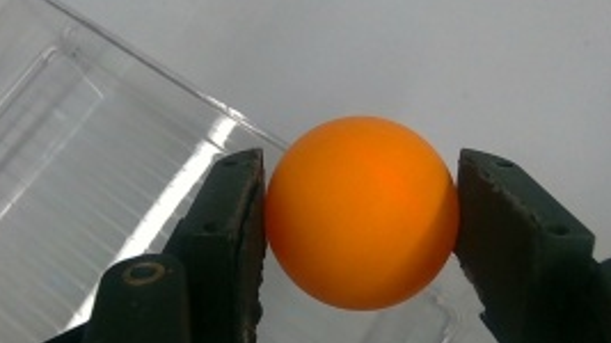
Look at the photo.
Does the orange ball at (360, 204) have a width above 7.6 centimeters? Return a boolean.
False
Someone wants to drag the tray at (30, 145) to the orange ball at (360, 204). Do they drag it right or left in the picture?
Right
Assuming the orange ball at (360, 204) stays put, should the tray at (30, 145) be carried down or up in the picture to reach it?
Down
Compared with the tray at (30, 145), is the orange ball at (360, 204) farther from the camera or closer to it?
Closer
